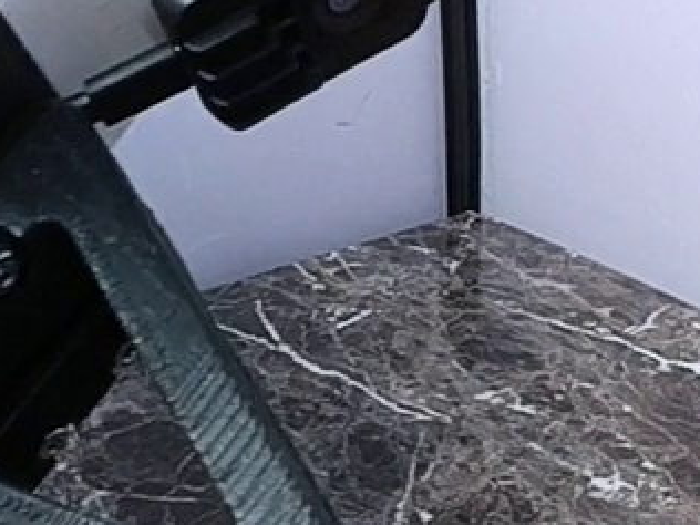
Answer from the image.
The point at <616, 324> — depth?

0.594 m

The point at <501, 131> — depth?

0.824 m

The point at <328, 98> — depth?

0.767 m

